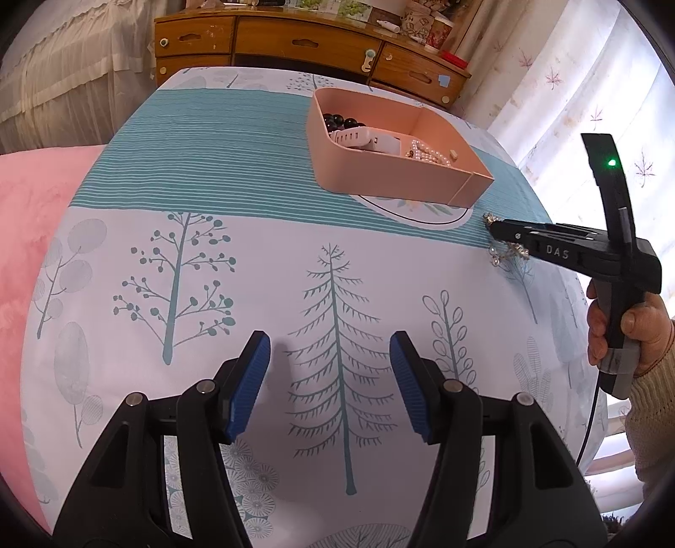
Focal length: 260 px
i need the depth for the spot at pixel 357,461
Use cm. Maybe 11.4cm.
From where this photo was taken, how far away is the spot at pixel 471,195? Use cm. Close to 23.7cm.
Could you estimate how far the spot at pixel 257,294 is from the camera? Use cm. About 15.0cm from the camera.
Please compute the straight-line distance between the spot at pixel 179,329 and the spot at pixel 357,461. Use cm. They're about 12.5cm apart.
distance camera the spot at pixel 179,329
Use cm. Roughly 12.7cm from the viewpoint.
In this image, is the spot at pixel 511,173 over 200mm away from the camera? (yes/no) yes
